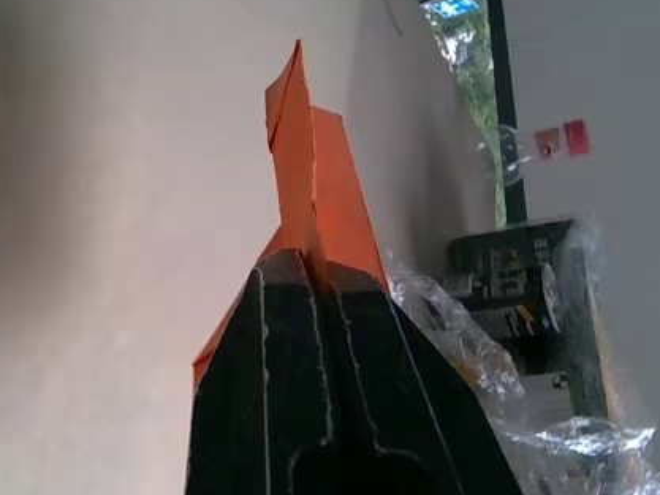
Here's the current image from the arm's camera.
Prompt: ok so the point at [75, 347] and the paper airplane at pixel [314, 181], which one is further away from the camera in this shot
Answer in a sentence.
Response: Between the paper airplane at pixel [314, 181] and the point at [75, 347], the one that lies farther from the camera is the point at [75, 347].

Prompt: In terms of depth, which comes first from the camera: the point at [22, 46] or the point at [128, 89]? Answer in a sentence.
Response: In the comparison between the point at [22, 46] and the point at [128, 89], the closer to the camera is the point at [22, 46].

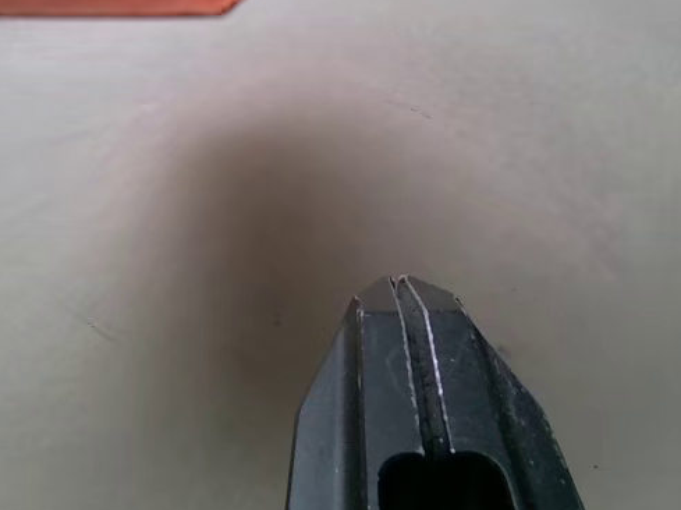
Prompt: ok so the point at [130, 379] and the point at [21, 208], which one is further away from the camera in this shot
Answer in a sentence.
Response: Between the point at [21, 208] and the point at [130, 379], the one that lies farther from the camera is the point at [21, 208].

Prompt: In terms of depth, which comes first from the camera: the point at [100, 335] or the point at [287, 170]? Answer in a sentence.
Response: In the comparison between the point at [100, 335] and the point at [287, 170], the closer to the camera is the point at [100, 335].

